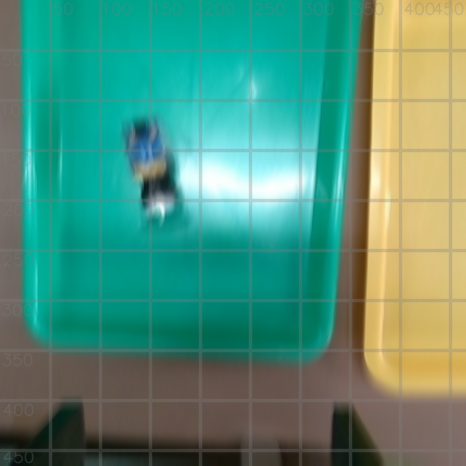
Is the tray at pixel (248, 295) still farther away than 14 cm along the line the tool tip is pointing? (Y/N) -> Y
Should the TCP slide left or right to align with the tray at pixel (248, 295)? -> right
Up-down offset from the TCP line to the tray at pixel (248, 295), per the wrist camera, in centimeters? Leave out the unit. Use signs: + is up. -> 0.9
